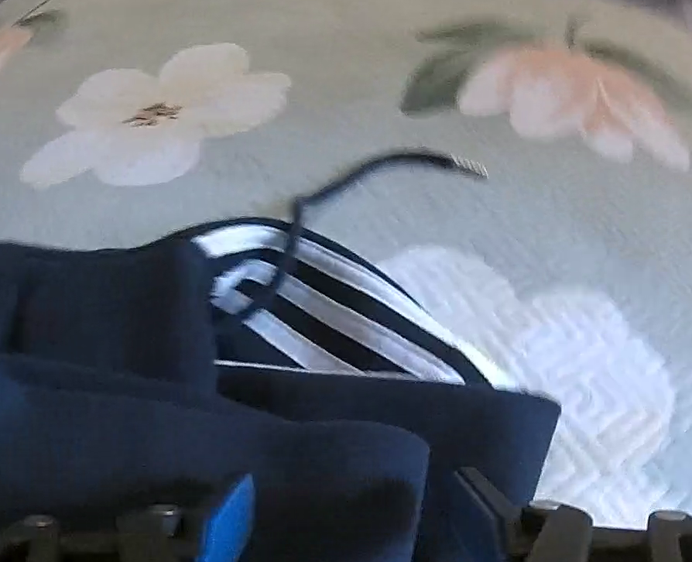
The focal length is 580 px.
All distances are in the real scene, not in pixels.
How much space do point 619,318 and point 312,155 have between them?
20.7 centimetres

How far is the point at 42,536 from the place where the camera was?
7.4 centimetres

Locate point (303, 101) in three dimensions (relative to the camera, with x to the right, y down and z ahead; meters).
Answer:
(-0.031, -0.130, 0.404)

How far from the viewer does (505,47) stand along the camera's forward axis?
45.4cm

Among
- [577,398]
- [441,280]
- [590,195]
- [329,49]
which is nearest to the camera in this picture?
[577,398]

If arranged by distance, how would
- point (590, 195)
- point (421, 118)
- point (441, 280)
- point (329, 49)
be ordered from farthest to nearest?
1. point (329, 49)
2. point (421, 118)
3. point (590, 195)
4. point (441, 280)

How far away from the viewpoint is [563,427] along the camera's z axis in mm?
231

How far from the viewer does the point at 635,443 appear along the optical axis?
0.224 meters

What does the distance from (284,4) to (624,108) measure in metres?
0.336

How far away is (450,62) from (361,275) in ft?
0.838

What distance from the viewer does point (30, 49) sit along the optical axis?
52.7 cm

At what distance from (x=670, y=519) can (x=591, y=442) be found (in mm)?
158

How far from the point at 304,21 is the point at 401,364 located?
1.269ft

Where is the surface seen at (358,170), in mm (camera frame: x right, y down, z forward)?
(8, -66, 343)

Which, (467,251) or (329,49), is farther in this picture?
(329,49)

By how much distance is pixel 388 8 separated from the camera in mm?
512

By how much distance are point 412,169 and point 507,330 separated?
127 millimetres

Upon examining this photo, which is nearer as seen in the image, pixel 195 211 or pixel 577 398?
pixel 577 398

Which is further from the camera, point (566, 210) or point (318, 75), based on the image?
point (318, 75)

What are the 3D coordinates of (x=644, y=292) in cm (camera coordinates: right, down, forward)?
(15.9, 0.3, 27.9)

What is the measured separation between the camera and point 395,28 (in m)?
0.480

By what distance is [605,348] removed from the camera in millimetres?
257

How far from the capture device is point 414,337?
24.2 centimetres
